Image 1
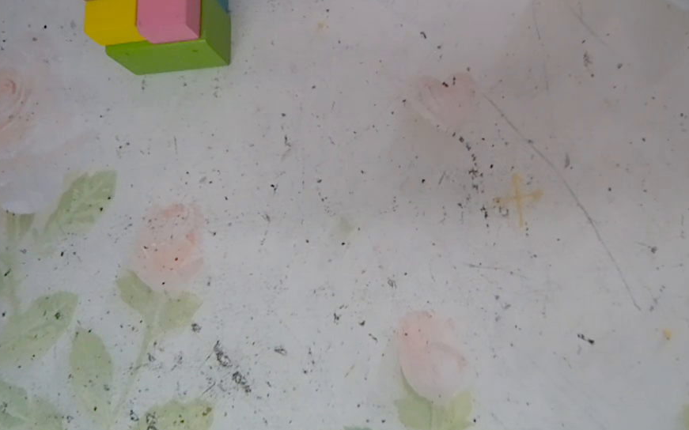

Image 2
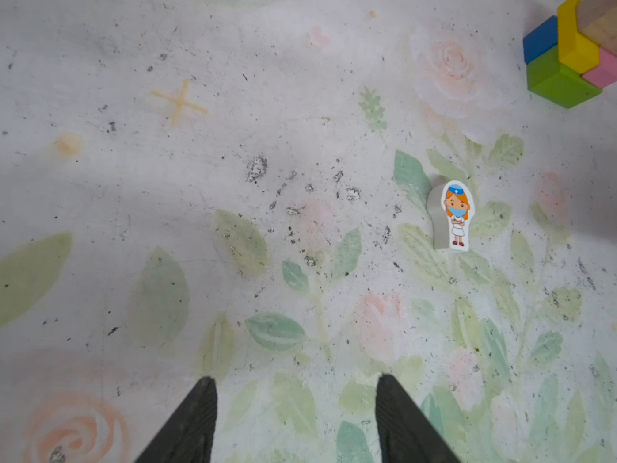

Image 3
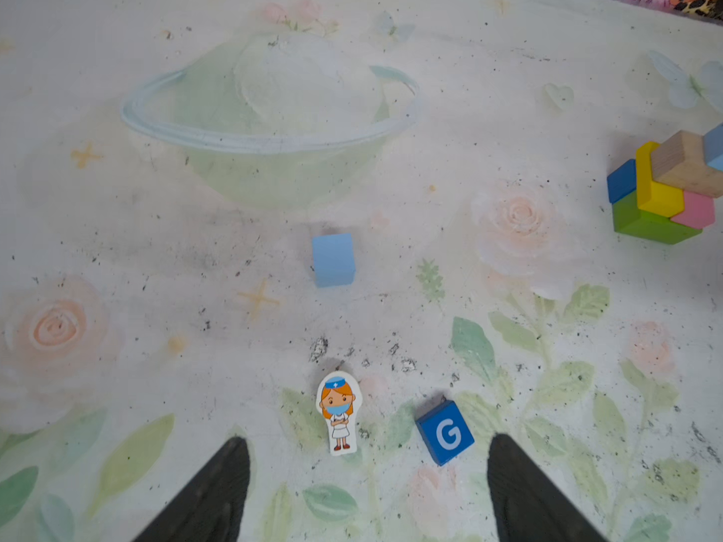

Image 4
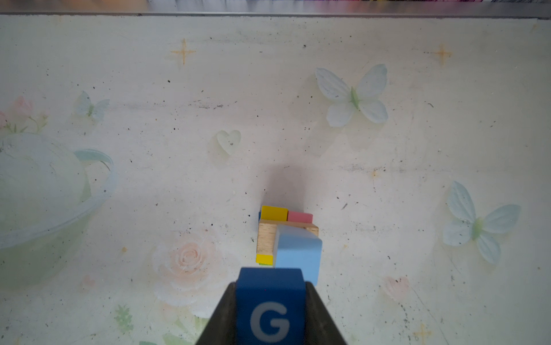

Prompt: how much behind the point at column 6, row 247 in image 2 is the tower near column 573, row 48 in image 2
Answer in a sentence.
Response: It's 13.1 centimeters deeper.

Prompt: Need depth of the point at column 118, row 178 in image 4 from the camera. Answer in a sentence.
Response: The camera is 26.4 centimeters from the point at column 118, row 178 in image 4.

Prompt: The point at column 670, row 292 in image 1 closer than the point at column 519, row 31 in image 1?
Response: yes

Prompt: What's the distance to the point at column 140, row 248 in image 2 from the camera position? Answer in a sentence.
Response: The depth is 15.9 centimeters.

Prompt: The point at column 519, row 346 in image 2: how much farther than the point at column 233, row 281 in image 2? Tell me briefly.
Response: by 7.1 centimeters

